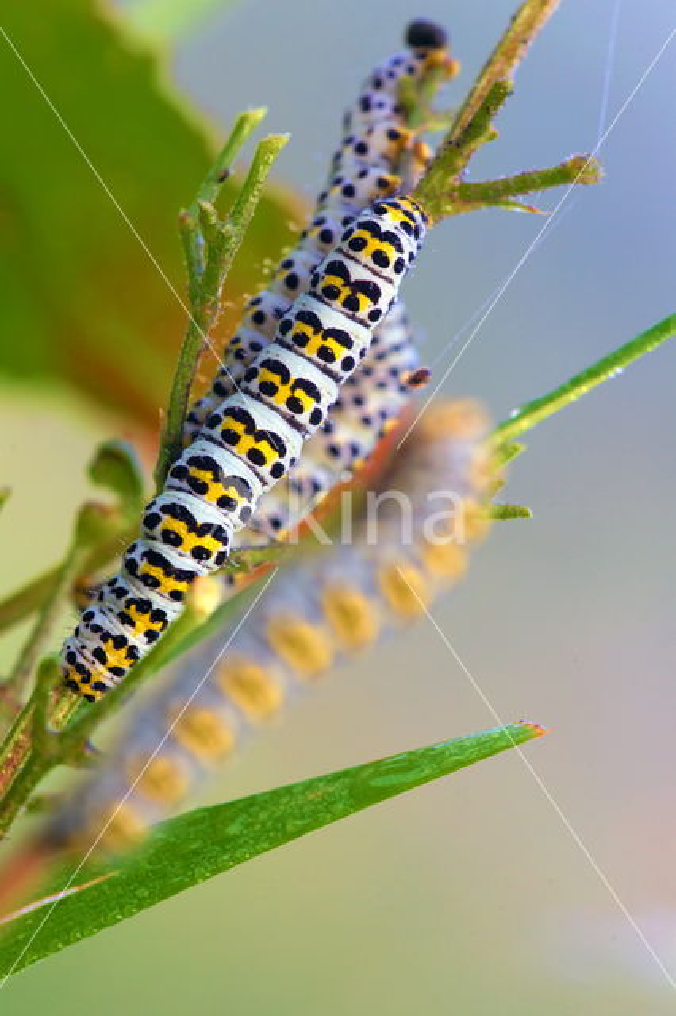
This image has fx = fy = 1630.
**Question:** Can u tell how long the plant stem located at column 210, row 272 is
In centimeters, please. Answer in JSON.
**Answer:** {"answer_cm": 3.0}

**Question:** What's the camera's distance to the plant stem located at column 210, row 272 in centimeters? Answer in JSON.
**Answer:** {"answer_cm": 12.7}

